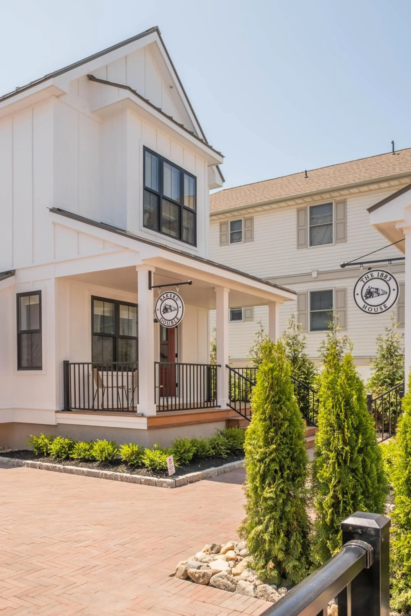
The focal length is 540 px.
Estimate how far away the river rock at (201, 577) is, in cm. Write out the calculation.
Edges: (187, 573), (213, 573)
Physical size ≈ 23.1 cm
Apparent size = 213 - 187 = 26 px
Distance from the camera = focal length · physical size / apparent size = 540 · 23.1 / 26 = 479.8 cm
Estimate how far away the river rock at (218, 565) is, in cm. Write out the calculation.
Edges: (209, 565), (229, 565)
Physical size ≈ 17.8 cm
Apparent size = 229 - 209 = 20 px
Distance from the camera = focal length · physical size / apparent size = 540 · 17.8 / 20 = 480.6 cm
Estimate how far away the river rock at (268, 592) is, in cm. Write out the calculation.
Edges: (255, 589), (280, 596)
Physical size ≈ 21.6 cm
Apparent size = √((280 - 255)² + (596 - 589)²) = 26 px
Distance from the camera = focal length · physical size / apparent size = 540 · 21.6 / 26 = 448.6 cm
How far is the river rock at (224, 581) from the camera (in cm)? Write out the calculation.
Edges: (210, 577), (236, 584)
Physical size ≈ 23.2 cm
Apparent size = √((236 - 210)² + (584 - 577)²) = 27 px
Distance from the camera = focal length · physical size / apparent size = 540 · 23.2 / 27 = 464.0 cm
